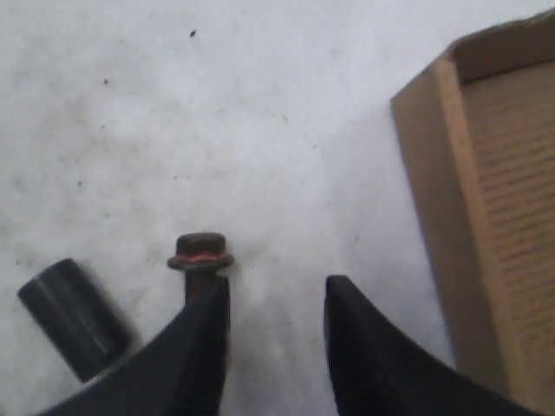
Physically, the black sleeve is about 3.4 centimetres in length.
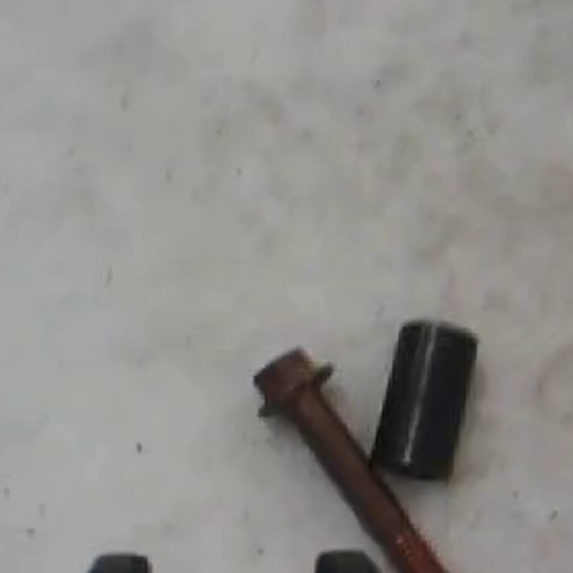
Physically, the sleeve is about 3.5 centimetres in length.
